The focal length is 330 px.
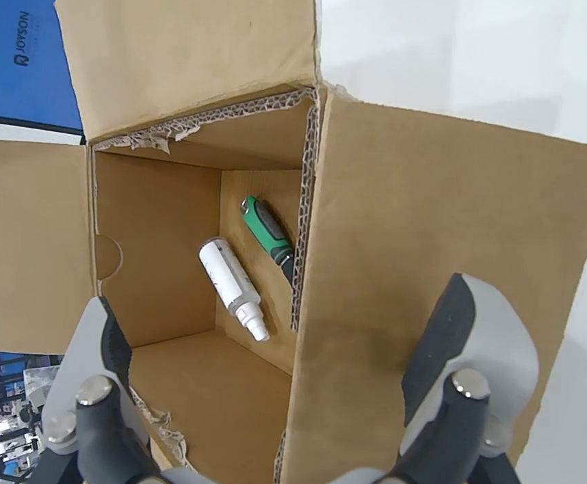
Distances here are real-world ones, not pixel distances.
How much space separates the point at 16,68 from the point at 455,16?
9.626 feet

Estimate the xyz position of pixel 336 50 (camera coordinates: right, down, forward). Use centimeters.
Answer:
(3.6, -16.8, 30.7)

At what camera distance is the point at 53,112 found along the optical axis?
2548mm

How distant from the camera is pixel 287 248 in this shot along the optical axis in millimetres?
306

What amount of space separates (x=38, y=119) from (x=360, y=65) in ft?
10.325

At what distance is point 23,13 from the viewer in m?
1.903

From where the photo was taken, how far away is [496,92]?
218 millimetres

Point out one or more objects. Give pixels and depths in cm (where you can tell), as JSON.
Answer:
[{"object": "box", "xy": [442, 210]}, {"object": "bottle", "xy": [226, 283], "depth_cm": 34.0}]

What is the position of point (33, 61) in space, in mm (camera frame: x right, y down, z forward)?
(-1735, -1205, 2168)

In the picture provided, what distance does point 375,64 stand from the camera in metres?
0.281

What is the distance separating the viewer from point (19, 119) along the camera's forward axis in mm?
2479

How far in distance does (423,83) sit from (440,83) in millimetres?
13

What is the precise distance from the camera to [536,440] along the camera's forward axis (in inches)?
7.97

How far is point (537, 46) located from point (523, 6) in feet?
0.093

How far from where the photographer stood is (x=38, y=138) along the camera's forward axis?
2684mm
